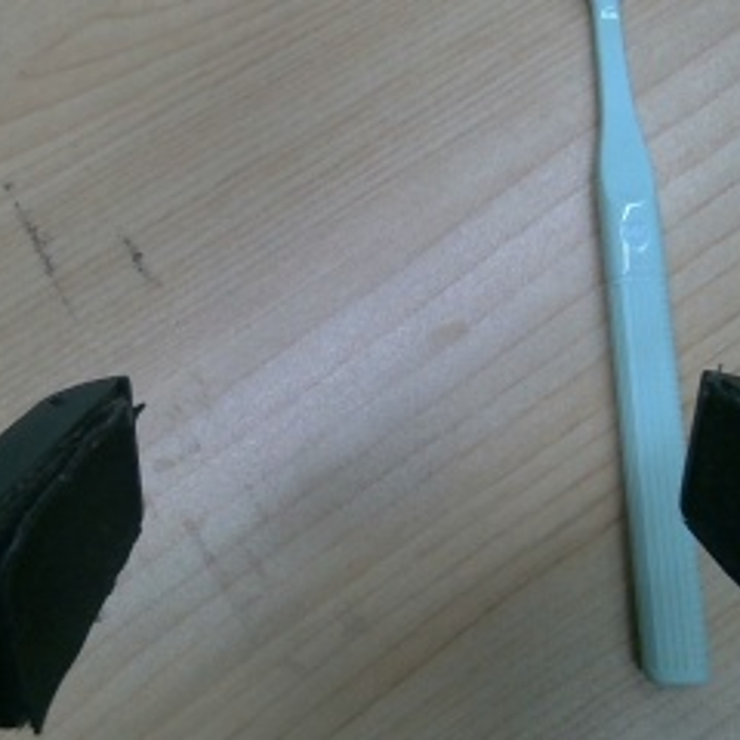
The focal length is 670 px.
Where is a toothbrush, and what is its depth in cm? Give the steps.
Pixel: (642, 356)
Edge pixels: (612, 345), (674, 339)
Apparent span = √((674 − 612)² + (345 − 339)²) = 62 px
Physical span ≈ 1.3 cm
Distance from the camera = focal length × physical span / apparent span = 670 × 1.3 / 62 = 14.0 cm
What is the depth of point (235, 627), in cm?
15.2
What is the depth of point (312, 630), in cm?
14.9
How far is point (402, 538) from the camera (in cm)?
15.0
